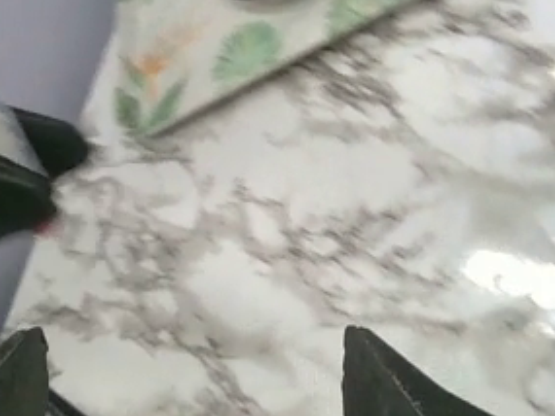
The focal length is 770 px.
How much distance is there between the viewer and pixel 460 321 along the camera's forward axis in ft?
1.40

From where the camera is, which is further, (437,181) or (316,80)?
(316,80)

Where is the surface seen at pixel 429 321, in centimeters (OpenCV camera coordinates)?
(8.6, 6.5, 44.0)

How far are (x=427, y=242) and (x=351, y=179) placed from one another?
0.07 metres

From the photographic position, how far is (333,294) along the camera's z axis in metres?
0.49

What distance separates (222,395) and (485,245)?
20.8 centimetres

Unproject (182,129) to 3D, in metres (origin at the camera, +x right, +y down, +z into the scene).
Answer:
(-0.080, -0.065, 0.636)

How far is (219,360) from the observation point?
53.3 centimetres

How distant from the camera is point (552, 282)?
40.2 centimetres

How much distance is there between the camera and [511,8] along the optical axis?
469 mm

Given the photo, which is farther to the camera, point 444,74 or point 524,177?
point 444,74

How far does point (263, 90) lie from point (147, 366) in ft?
0.75

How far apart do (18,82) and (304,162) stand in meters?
0.34

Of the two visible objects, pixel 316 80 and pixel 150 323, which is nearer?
pixel 316 80

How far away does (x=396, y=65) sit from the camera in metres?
0.51

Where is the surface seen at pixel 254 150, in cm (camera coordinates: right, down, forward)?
(-1.8, -4.2, 57.4)

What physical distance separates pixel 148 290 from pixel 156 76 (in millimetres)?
195

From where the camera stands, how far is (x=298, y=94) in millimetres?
561

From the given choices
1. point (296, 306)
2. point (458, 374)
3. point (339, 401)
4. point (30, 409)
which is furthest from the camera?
point (296, 306)

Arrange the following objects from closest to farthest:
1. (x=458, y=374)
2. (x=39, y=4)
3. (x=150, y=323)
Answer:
(x=458, y=374), (x=150, y=323), (x=39, y=4)

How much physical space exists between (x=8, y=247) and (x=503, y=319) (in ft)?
1.71

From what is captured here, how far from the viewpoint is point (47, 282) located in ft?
2.31

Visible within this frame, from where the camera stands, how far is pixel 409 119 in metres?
0.49
